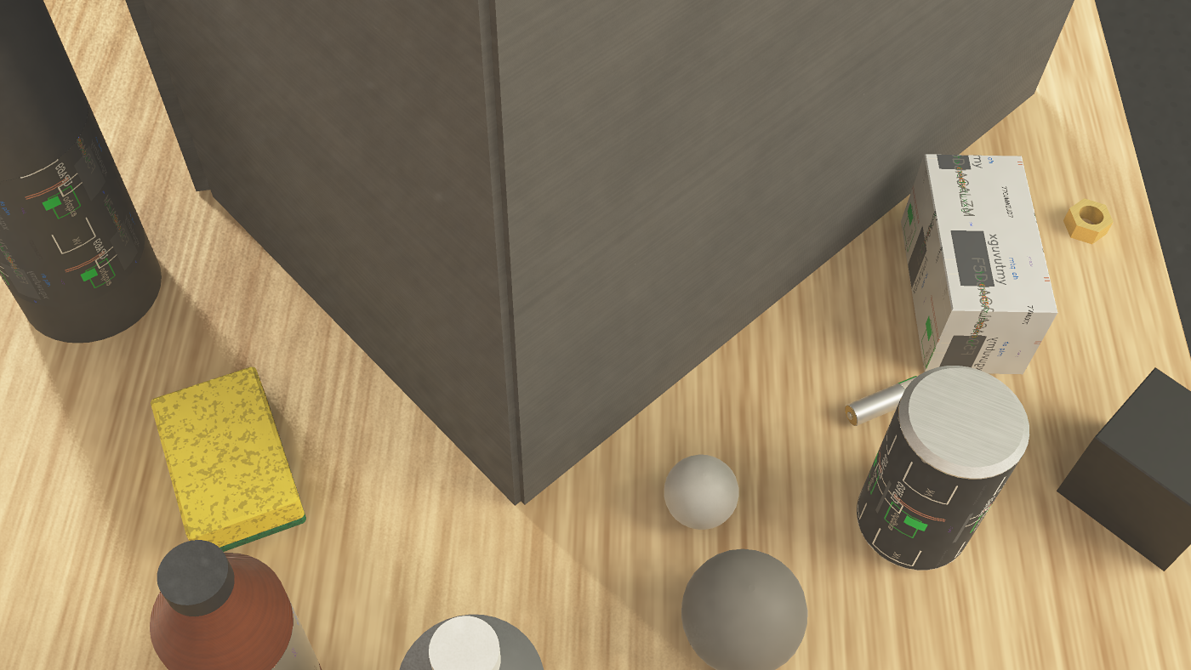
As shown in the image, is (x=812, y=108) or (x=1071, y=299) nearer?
(x=812, y=108)

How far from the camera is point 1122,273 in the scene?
2.796ft

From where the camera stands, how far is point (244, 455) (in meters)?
0.729

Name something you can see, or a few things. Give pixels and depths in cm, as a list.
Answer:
- battery (876, 403): 77.6 cm
- nut (1090, 213): 87.3 cm

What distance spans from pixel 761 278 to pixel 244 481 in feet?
1.078

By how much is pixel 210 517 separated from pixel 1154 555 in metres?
0.533

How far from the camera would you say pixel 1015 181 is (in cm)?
80.3

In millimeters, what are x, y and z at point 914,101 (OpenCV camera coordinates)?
(193, -142, 775)

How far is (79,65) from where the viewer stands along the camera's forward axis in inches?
36.98

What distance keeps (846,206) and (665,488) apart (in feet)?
0.732

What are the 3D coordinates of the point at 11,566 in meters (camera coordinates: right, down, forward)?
(-0.329, 0.131, 0.722)

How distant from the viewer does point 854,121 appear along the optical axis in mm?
728

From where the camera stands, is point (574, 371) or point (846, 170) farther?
point (846, 170)

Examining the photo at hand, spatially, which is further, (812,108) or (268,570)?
(812,108)

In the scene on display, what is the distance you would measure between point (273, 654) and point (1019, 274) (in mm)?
474

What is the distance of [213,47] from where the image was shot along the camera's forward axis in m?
0.679

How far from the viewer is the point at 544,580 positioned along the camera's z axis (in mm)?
723

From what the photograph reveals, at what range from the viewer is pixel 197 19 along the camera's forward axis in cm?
67.2
